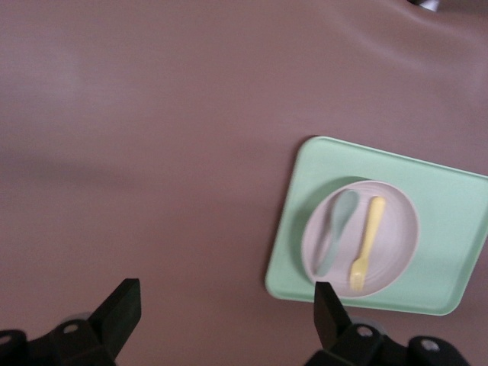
Getting the TCP in line with the fork near column 377, row 205 takes 216 millimetres right and 5 millimetres up.
Projected onto the approach axis, the distance from the fingertips to the fork near column 377, row 205 comes to 302 millimetres.
